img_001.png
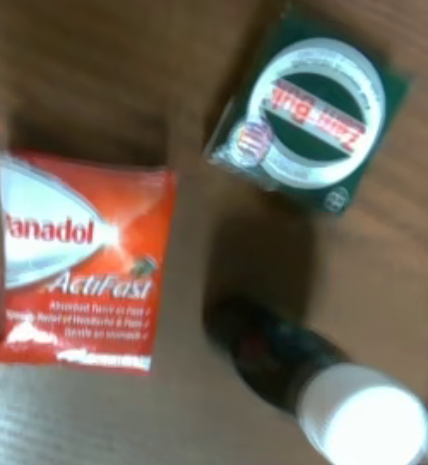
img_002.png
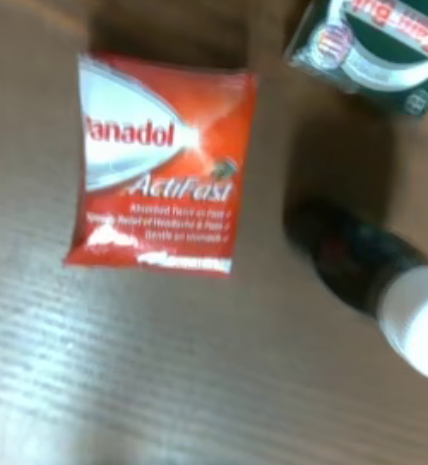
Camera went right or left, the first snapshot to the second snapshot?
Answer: Left.
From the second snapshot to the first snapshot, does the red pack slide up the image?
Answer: No.
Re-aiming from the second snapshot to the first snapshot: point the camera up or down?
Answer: Up.
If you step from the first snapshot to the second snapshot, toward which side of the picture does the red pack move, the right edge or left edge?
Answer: Right edge.
